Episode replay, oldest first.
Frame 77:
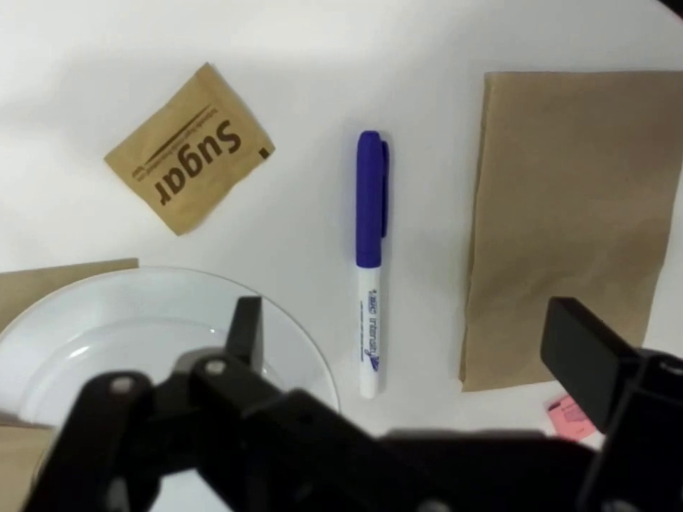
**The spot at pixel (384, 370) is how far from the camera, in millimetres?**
284 millimetres

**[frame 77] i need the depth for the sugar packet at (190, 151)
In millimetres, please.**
232 millimetres

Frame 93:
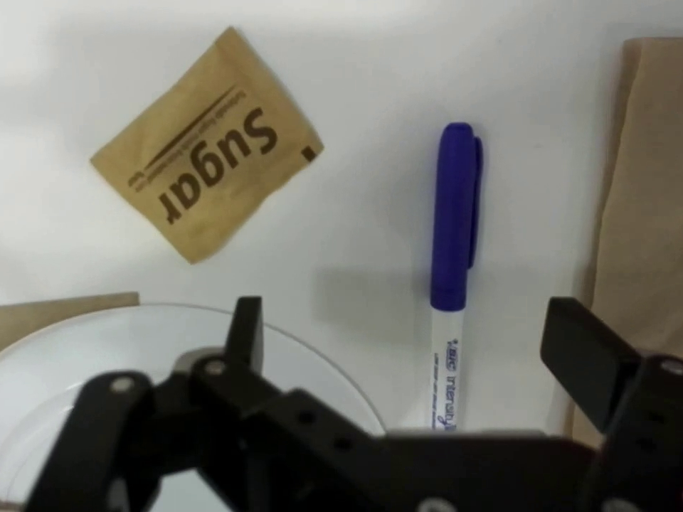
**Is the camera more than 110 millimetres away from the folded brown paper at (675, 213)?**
yes

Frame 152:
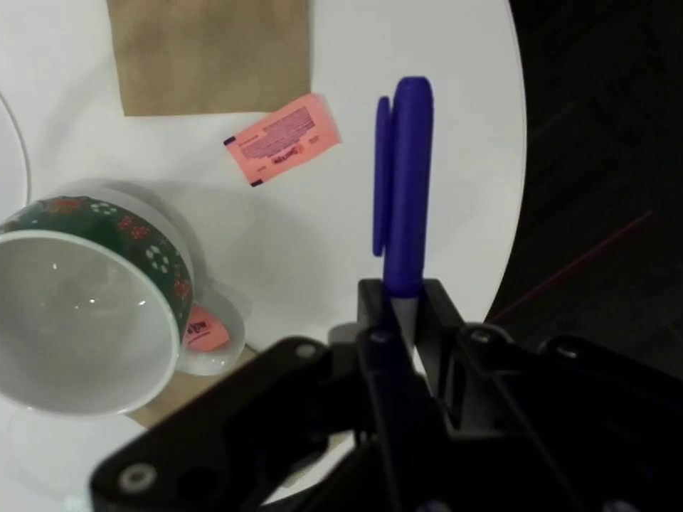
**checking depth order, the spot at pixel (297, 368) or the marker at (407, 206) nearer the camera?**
the spot at pixel (297, 368)

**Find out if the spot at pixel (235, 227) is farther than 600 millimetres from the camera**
no

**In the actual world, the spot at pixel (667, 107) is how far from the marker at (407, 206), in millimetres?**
1190 millimetres

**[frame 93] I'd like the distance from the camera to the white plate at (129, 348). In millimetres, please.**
186 millimetres

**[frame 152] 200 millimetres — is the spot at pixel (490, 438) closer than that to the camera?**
yes

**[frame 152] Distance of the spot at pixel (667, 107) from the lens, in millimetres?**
1109 millimetres

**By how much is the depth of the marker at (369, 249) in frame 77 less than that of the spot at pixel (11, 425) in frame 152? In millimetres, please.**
141 millimetres

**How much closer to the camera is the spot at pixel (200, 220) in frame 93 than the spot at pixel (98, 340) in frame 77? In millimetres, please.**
73 millimetres

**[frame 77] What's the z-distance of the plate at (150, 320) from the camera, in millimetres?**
251 millimetres

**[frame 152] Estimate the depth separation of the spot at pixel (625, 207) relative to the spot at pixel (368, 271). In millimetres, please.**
849 millimetres

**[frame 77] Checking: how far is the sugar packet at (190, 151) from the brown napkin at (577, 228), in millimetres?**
197 millimetres

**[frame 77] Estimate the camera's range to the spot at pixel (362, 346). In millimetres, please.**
272 millimetres

